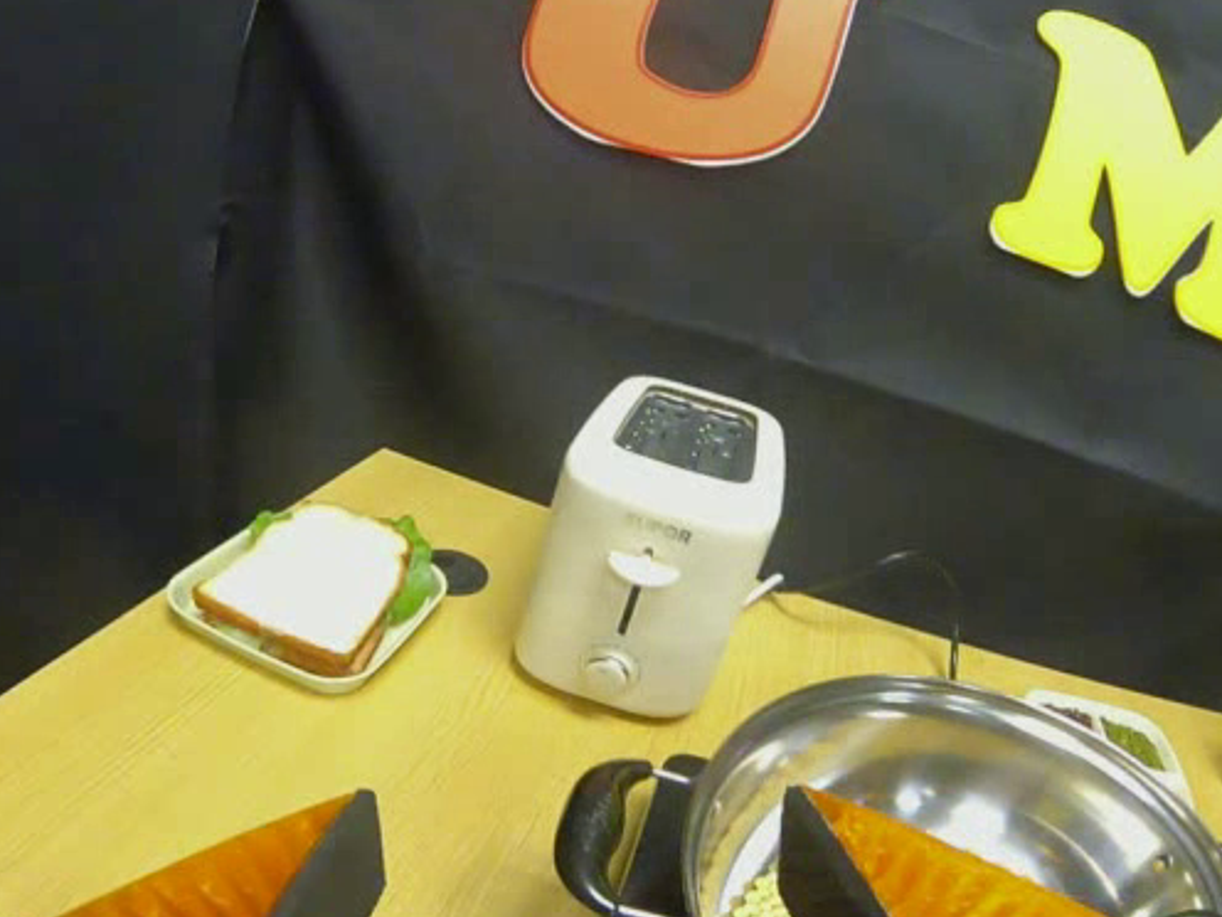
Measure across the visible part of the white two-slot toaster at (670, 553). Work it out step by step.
Physical size: about 11.5 cm
Edges: (550, 516), (759, 581)
Size in the image = sqrt((759 - 550)^2 + (581 - 516)^2) = 219 px
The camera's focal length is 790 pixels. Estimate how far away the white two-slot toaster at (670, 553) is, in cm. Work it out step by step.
Depth = focal length * physical size / size in the image = 790 * 11.5 / 219 = 41.5 cm
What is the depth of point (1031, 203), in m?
0.599
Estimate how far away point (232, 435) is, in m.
0.759
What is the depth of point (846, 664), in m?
0.540
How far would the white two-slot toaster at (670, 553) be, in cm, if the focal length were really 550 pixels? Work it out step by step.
Depth = focal length * physical size / size in the image = 550 * 11.5 / 219 = 28.9 cm
